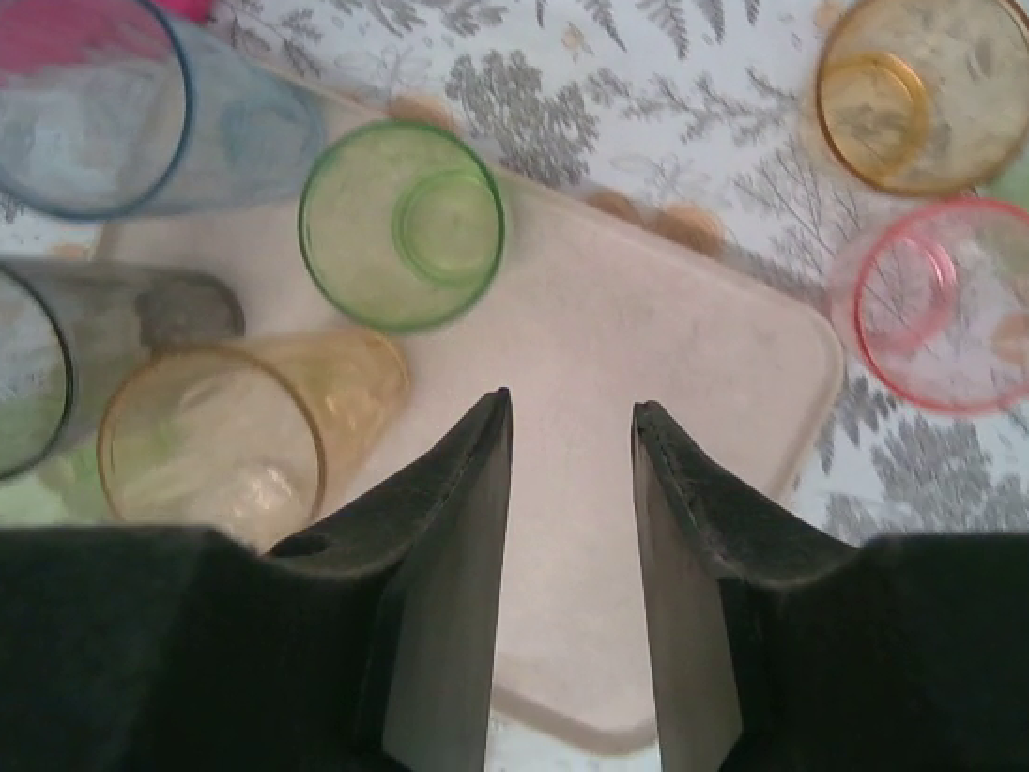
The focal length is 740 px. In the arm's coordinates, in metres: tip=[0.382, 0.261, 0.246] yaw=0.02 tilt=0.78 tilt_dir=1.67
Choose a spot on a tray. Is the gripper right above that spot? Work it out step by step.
Tray: pixel (614, 322)
Going straight down, the gripper lands at: (616, 314)
Error right in the picture ~ -0.001 m
Error up in the picture ~ -0.004 m
Picture right, in the arm's axes = (cos(yaw), sin(yaw)) = (cos(0.02), sin(0.02)) = (1.000, 0.020)
Picture up, in the arm's axes = (-sin(yaw), cos(yaw)) = (-0.020, 1.000)
Move = error right * picture right + error up * picture up = -0.001 * (1.000, 0.020) + (-0.004) * (-0.020, 1.000) = (-0.001, -0.004) m
New position = tip + move = (0.382, 0.261) + (-0.001, -0.004) = (0.381, 0.257) m
Distance to move = sqrt((-0.001)**2 + (-0.004)**2) = 0.004 m
Lined up (within 0.02 m)? 0.004 < 0.02, so yes
